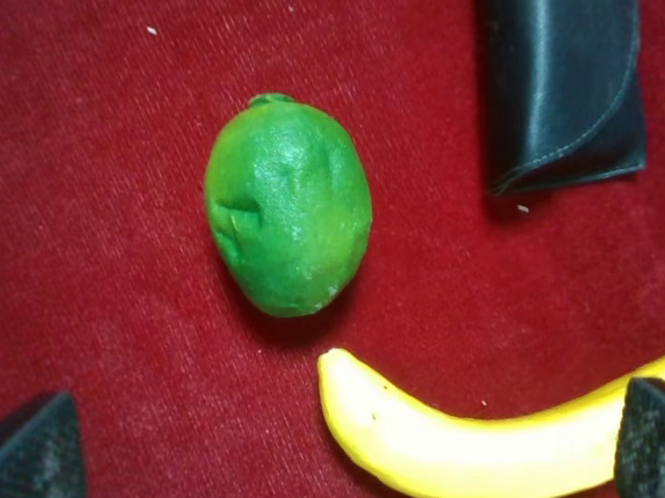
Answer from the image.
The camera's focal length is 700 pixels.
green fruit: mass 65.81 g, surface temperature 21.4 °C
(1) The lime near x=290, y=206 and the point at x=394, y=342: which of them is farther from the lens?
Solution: the point at x=394, y=342
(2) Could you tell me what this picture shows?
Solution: It's a view from above of some fruit and a dark stitched case lying on a red fabric surface, with gripper tips poking in at the lower corners.
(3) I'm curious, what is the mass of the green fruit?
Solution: The green fruit has a mass of 65.81 g.
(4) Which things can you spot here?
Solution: I can spot a green lime, a yellow banana, a black leather-look case with a stitched flap, and a red cloth, with dark gripper fingers at the edges.
